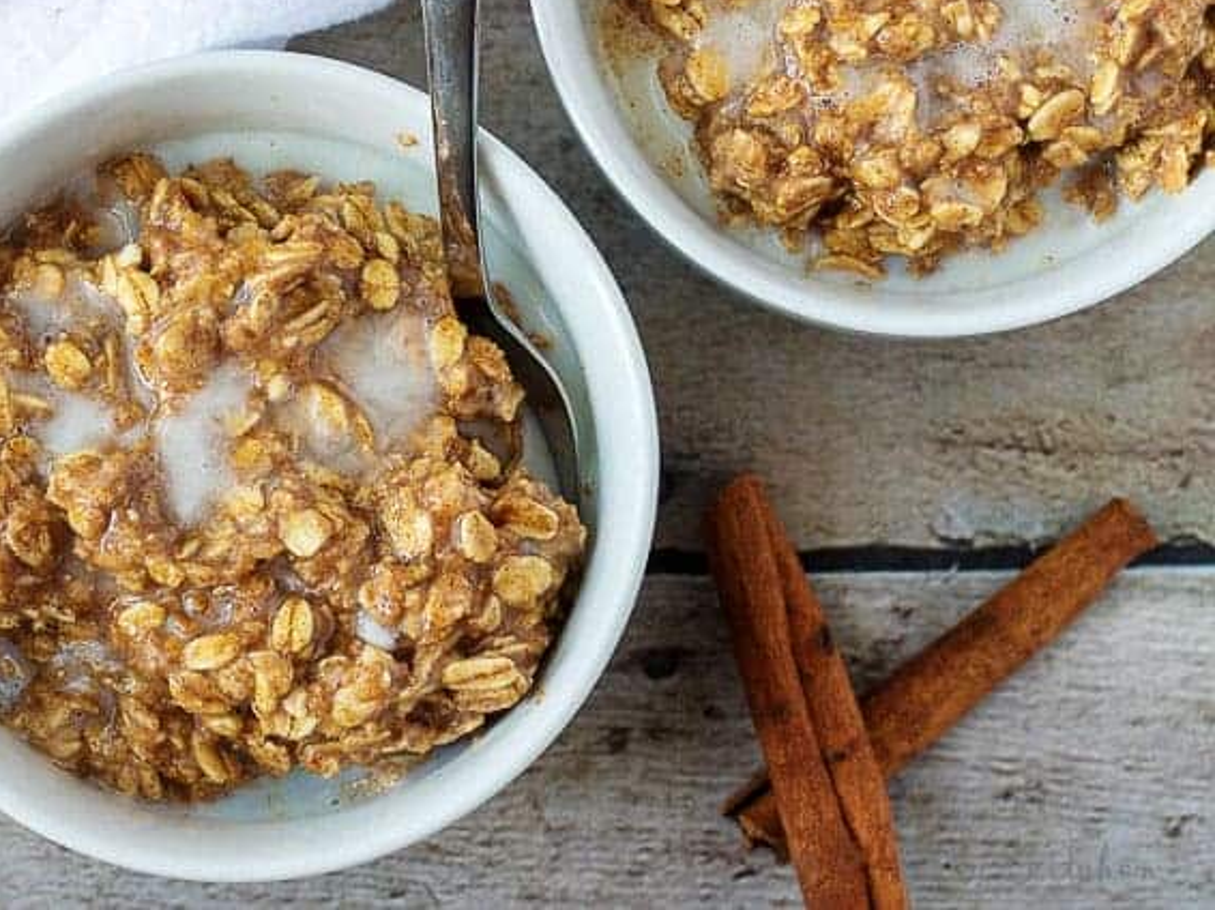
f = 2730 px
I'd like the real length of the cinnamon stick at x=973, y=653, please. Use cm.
About 9.1 centimetres
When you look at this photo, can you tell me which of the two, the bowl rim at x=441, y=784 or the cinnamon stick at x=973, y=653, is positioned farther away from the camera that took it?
The cinnamon stick
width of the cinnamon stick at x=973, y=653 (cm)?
About 1.2 centimetres
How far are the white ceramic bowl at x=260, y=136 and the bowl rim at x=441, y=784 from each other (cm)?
About 10.8 centimetres
